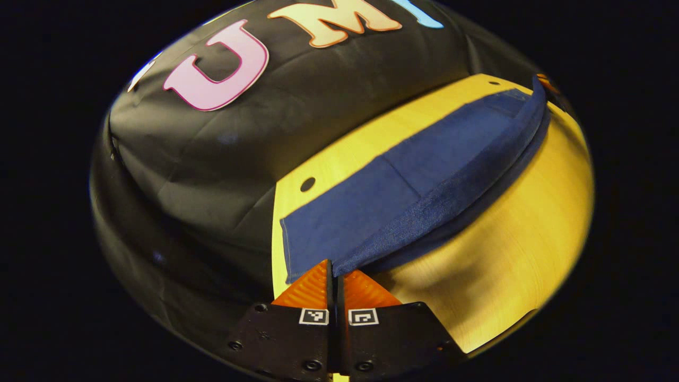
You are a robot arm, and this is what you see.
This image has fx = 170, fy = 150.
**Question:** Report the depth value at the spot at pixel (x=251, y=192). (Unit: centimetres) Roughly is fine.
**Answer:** About 56 centimetres.

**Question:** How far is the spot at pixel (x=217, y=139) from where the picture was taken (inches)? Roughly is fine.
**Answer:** About 15 inches.

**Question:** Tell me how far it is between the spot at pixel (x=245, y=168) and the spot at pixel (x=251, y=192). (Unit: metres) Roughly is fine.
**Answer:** About 0.11 metres.

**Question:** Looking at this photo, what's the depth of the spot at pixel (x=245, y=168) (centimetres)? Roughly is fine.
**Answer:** About 48 centimetres.

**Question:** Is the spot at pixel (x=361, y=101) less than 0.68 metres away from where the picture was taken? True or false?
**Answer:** True.

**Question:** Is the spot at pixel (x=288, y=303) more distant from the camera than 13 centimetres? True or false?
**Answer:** False.

